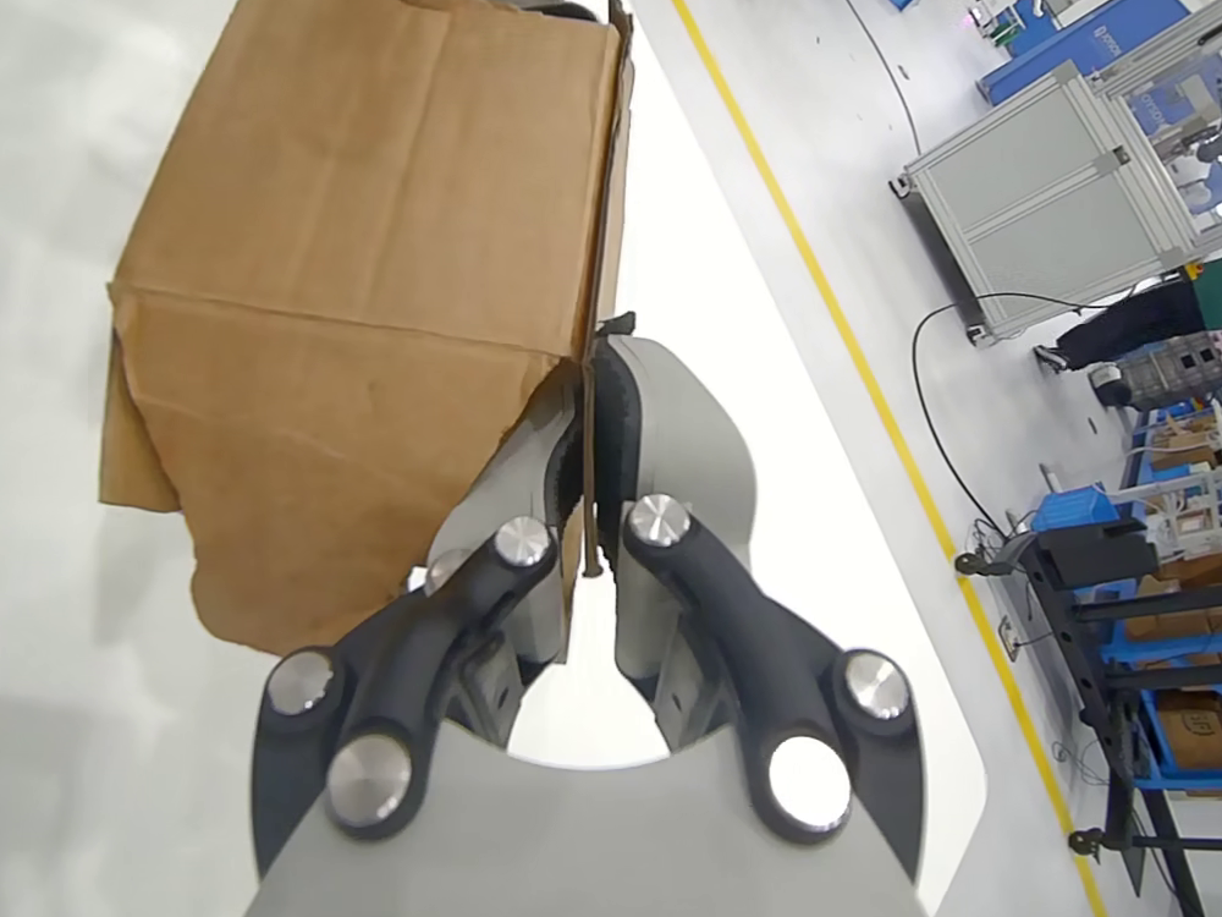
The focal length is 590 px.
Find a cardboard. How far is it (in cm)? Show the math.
Position in the image: (372, 242)
Edge pixels: (146, 201), (547, 375)
Size in the image = sqrt((547 - 146)^2 + (375 - 201)^2) = 437 px
Physical size ≈ 7.9 cm
Depth = focal length * physical size / size in the image = 590 * 7.9 / 437 = 10.7 cm
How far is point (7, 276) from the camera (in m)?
0.229
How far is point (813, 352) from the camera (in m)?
1.912
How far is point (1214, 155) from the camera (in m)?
2.640
